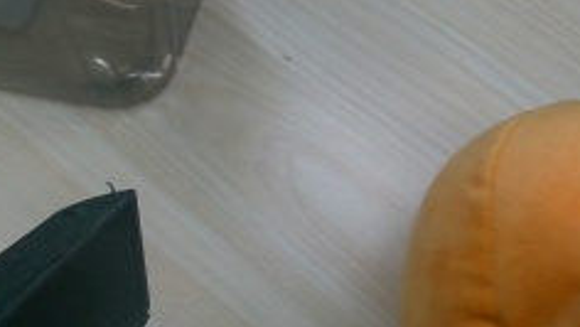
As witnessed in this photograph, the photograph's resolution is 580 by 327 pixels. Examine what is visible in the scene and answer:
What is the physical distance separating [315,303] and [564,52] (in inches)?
7.97

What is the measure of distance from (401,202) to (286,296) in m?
0.068

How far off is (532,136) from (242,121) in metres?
0.139

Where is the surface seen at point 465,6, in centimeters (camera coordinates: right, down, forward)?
(10.2, -9.1, 30.0)

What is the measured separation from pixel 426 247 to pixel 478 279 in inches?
0.89

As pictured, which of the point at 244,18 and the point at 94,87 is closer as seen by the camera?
the point at 94,87

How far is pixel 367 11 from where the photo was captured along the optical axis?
11.47 inches

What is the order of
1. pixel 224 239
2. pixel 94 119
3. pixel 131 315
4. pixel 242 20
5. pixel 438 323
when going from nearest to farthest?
pixel 131 315 < pixel 438 323 < pixel 224 239 < pixel 94 119 < pixel 242 20

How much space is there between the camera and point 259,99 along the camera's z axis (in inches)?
10.28

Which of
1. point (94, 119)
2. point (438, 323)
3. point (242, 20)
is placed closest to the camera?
point (438, 323)

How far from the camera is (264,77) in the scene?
26.7cm

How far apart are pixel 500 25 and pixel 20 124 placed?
0.250 meters

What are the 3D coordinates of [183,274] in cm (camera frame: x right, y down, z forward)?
(-4.2, 4.5, 22.3)

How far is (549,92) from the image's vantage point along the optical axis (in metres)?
0.277

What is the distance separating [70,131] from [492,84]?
8.20 inches

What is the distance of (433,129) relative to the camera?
0.857ft

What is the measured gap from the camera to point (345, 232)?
0.235 m

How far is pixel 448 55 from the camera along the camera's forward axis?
11.14 inches

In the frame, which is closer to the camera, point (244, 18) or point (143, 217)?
point (143, 217)

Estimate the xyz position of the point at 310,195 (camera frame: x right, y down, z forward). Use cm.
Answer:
(1.0, 1.4, 24.1)

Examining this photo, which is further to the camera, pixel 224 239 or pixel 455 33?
pixel 455 33

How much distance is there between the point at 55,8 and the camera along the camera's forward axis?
0.273 metres

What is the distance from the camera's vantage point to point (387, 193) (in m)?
0.244
